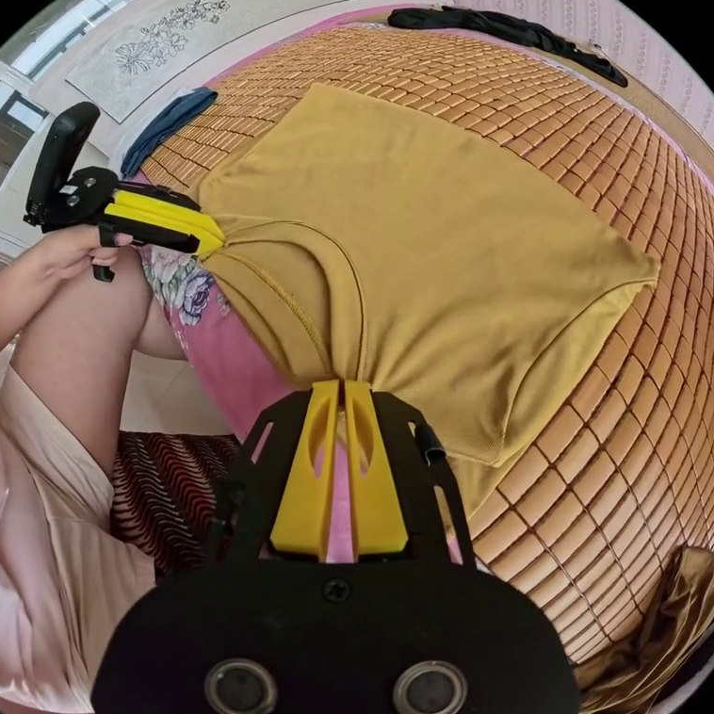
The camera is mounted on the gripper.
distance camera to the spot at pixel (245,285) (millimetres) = 243
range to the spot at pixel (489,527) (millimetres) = 153
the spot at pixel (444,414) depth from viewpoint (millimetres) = 177
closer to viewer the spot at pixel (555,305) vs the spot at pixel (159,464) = spot at pixel (555,305)
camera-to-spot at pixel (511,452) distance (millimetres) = 160
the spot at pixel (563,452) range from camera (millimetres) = 156
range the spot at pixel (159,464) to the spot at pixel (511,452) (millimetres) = 519
